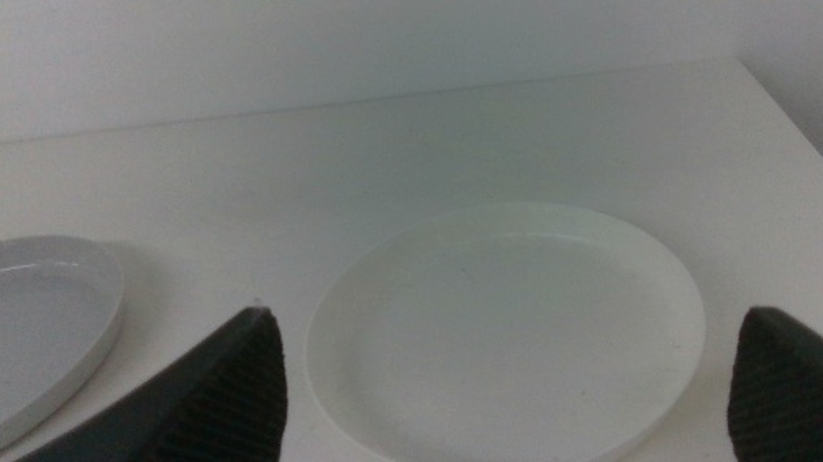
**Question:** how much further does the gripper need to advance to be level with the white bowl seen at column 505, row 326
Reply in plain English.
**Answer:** The white bowl: 21.5 cm.

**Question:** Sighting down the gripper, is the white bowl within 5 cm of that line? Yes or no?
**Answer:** No.

